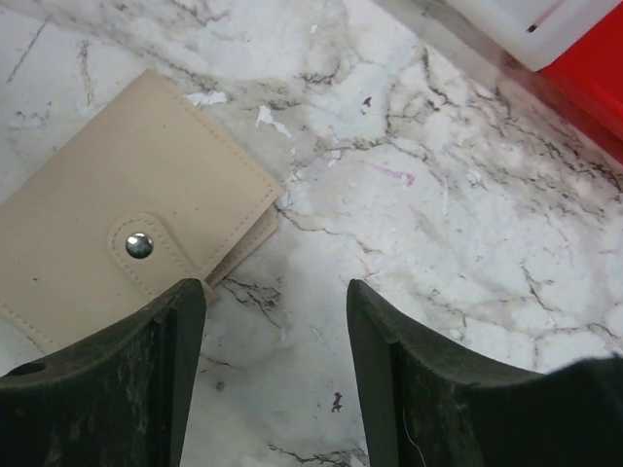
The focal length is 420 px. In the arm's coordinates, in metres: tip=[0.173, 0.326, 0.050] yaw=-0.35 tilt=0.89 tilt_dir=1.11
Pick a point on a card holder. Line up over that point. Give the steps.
Card holder: at (141, 213)
Going straight down, the gripper lands at: (266, 280)
Offset right in the image ≈ -0.048 m
Offset up in the image ≈ 0.028 m
Image right, in the arm's axes = (cos(yaw), sin(yaw)) = (cos(-0.35), sin(-0.35)) = (0.939, -0.343)
Image up, in the arm's axes = (-sin(yaw), cos(yaw)) = (0.343, 0.939)
Move = offset right × image right + offset up × image up = -0.048 × (0.939, -0.343) + 0.028 × (0.343, 0.939) = (-0.035, 0.043) m
Target = tip + move = (0.173, 0.326) + (-0.035, 0.043) = (0.138, 0.369) m
Length of the move = √((-0.035)² + 0.043²) = 0.055 m
Already lined up (within 0.02 m)? 0.055 ≥ 0.02, so no
